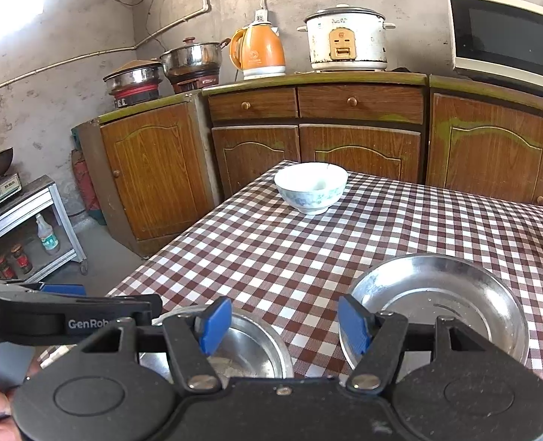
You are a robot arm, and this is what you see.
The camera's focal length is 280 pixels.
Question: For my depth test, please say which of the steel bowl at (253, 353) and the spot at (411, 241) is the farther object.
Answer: spot at (411, 241)

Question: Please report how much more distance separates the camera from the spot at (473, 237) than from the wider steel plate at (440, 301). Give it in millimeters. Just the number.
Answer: 91

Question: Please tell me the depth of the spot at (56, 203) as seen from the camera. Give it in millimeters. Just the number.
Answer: 996

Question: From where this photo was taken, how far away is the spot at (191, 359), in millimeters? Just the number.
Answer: 63

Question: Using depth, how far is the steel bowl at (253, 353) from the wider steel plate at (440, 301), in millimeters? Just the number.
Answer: 221

